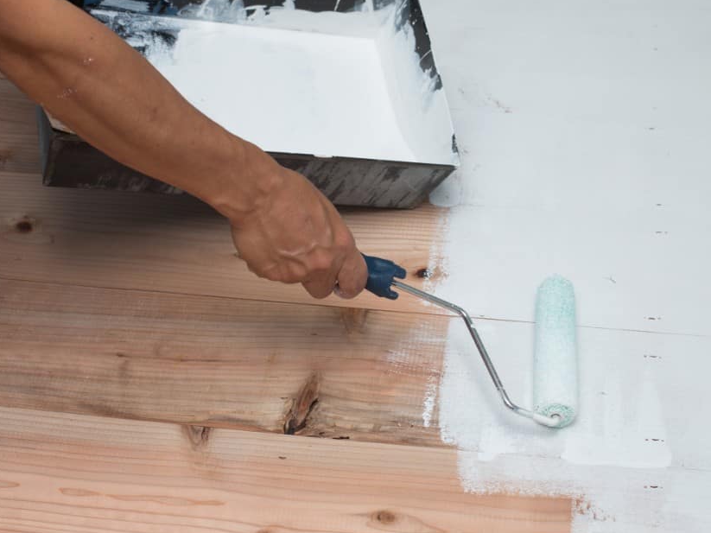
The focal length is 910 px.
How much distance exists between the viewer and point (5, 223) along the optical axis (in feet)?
4.49

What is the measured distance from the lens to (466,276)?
4.34 feet

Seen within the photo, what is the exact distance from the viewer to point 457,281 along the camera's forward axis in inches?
51.8

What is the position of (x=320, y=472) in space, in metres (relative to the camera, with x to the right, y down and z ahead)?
(-0.04, 0.26, 1.14)

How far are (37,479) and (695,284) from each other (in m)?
0.94

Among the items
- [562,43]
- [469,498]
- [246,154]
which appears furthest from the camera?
[562,43]

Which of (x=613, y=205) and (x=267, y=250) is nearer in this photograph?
(x=267, y=250)

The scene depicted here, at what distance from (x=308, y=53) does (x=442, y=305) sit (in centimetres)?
55

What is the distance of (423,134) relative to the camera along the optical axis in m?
1.37

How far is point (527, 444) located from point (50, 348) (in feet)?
2.13

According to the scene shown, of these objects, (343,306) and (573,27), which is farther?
(573,27)

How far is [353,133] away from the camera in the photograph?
1382 mm

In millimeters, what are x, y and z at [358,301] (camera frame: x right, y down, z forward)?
(4, 49, 1292)

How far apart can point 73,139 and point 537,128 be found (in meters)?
0.75

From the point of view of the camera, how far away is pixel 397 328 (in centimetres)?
127

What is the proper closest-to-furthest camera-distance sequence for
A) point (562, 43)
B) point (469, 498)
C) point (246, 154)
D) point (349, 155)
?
point (246, 154), point (469, 498), point (349, 155), point (562, 43)

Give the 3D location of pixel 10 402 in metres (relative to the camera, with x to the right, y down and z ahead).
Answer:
(-0.45, 0.18, 1.20)

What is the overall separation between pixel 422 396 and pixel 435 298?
134 millimetres

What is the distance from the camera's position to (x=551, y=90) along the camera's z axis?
156cm

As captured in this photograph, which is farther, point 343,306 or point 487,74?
point 487,74

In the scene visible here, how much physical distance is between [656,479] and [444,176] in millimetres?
484

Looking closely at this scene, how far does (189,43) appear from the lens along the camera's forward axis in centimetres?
147

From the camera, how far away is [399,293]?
51.4 inches
